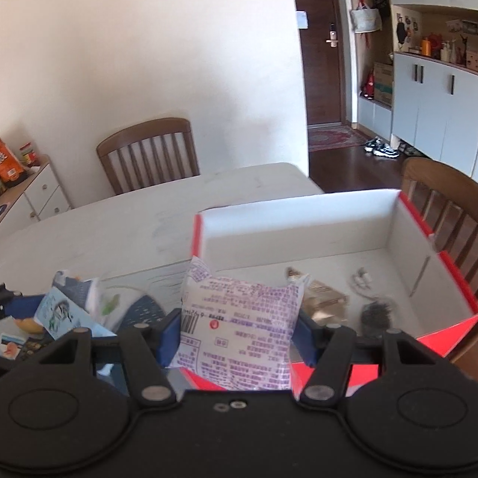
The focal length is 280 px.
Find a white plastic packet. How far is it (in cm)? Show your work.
Location: (242, 325)
Edge pixels: (181, 320), (292, 336)
Size in pixels = √((292 − 181)² + (336 − 320)²) = 112 px
Physical size ≈ 5.1 cm
Depth = focal length × physical size ÷ size in pixels = 280 × 5.1 ÷ 112 = 12.8 cm
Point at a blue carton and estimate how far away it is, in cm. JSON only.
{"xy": [66, 314], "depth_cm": 15.4}
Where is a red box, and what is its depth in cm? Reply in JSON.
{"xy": [460, 288], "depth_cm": 20.8}
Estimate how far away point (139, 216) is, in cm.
56.7
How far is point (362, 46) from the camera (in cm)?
201.6
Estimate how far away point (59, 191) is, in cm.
115.5
